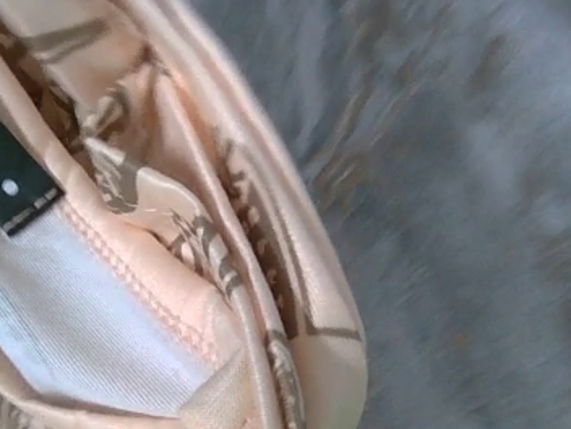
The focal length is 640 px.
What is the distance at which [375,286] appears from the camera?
24.3 cm

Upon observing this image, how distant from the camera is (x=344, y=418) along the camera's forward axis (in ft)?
0.304

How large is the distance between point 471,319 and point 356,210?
6.1 cm

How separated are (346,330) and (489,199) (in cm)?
17.5

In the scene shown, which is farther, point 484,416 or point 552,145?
point 552,145

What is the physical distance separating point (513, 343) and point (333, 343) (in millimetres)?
165

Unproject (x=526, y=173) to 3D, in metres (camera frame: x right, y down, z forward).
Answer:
(0.097, -0.016, 0.256)

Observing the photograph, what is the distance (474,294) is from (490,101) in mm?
82

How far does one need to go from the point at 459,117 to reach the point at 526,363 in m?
0.101

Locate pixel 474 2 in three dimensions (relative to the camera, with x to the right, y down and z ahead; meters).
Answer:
(0.081, -0.090, 0.280)

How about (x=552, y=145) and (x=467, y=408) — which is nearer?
(x=467, y=408)

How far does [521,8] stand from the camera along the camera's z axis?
27.9cm

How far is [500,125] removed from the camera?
0.262 meters

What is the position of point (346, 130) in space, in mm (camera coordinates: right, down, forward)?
(25, -34, 263)

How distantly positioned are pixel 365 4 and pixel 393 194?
0.087m

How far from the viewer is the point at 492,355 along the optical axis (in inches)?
9.23

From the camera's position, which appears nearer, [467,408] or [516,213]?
[467,408]

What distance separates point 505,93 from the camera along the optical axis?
0.267 meters

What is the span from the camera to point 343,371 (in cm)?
9.4

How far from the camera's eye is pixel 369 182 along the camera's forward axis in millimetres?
256

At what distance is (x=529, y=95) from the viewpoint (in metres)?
0.266
